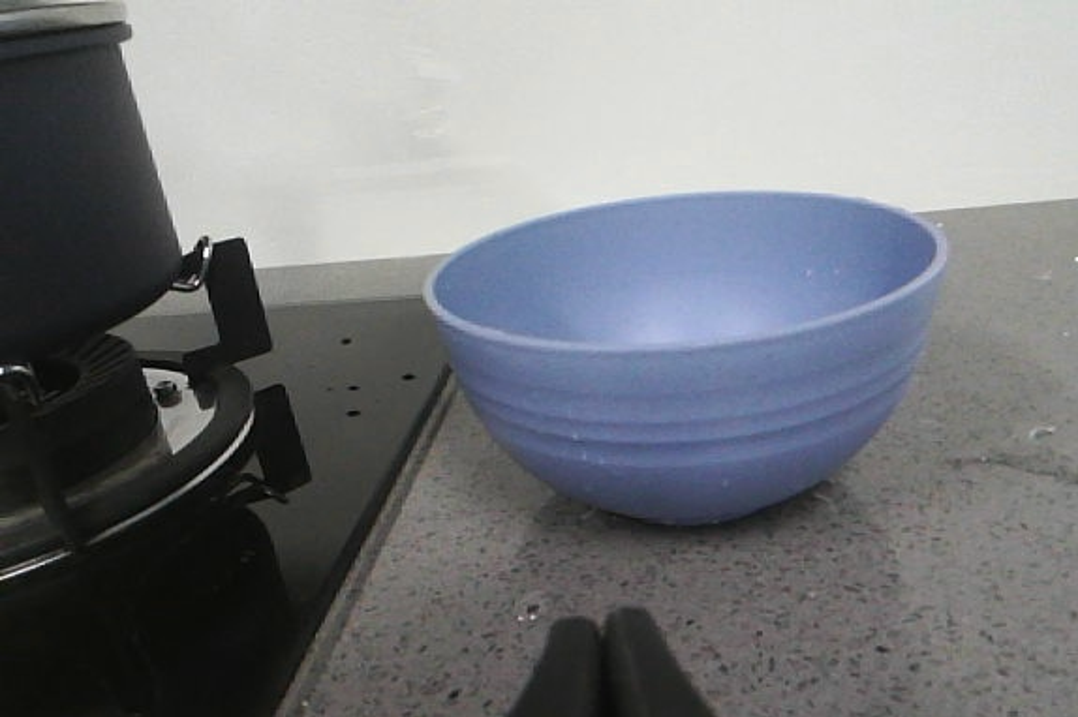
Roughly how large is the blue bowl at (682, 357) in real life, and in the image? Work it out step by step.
True size ≈ 12.1 cm
Edges: (455, 370), (920, 348)
Size in pixels = √((920 − 455)² + (370 − 348)²) = 466 px
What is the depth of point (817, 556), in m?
0.25
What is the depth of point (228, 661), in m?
0.23
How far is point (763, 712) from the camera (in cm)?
20.5
